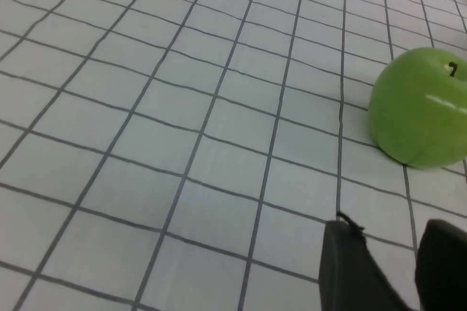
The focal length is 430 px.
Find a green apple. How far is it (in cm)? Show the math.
Location: (433, 104)
Edges: (405, 163), (458, 57)
Span in pixels = √((458 - 405)² + (163 - 57)²) = 119 px
Actual span ≈ 7.7 cm
Depth = focal length × actual span / span in pixels = 430 × 7.7 / 119 = 27.8 cm
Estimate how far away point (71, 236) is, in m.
0.218
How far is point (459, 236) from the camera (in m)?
0.106
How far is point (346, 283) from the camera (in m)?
0.088
